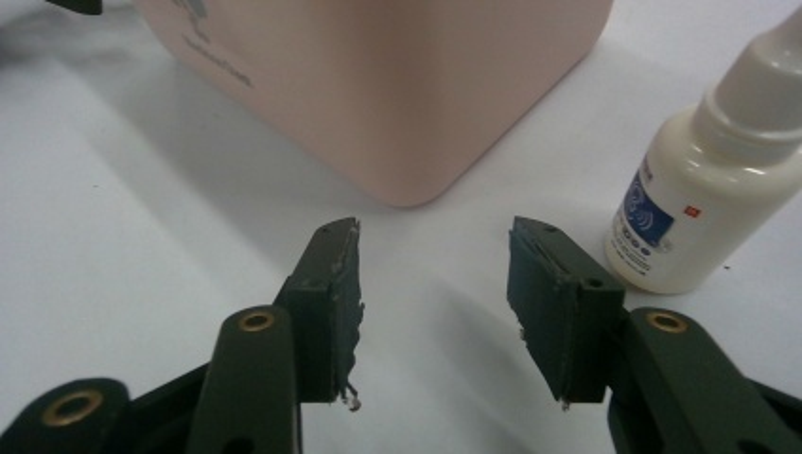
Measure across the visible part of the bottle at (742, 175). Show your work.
Actual size ≈ 2.9 cm
Edge pixels: (682, 112), (776, 210)
Size in pixels = √((776 - 682)² + (210 - 112)²) = 136 px
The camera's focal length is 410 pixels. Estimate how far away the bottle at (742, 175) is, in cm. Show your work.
Distance from the camera = focal length · actual size / size in pixels = 410 · 2.9 / 136 = 8.7 cm
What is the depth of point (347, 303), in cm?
8.5
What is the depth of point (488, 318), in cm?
13.2
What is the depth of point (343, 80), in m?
0.111
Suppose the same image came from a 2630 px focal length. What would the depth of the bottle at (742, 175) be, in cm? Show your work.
Distance from the camera = focal length · actual size / size in pixels = 2630 · 2.9 / 136 = 56.1 cm
